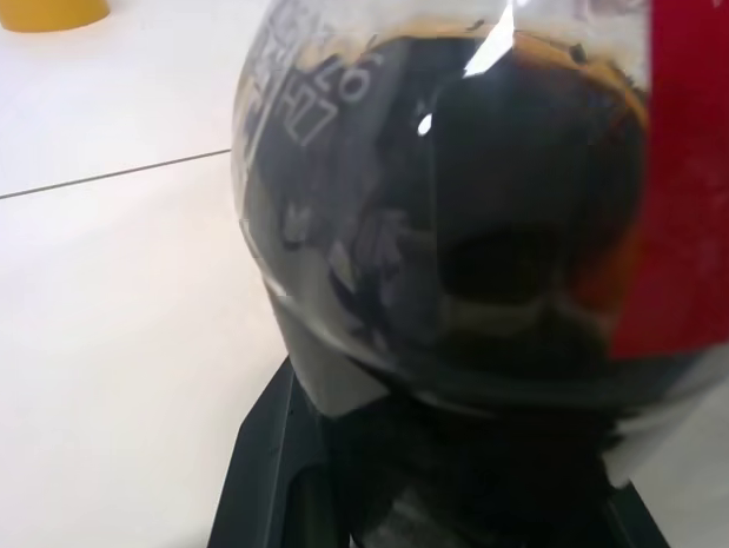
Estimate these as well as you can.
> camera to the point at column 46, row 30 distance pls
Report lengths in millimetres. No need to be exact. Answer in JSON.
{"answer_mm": 352}
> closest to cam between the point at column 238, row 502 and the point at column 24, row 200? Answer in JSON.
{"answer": "point at column 238, row 502"}
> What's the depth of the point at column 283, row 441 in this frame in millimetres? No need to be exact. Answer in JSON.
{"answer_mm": 66}
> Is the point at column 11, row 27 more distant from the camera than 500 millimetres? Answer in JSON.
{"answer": false}
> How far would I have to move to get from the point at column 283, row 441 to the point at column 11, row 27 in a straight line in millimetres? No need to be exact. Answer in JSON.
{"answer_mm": 443}
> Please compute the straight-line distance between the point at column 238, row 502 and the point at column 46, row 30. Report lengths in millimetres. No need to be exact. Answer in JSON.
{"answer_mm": 430}
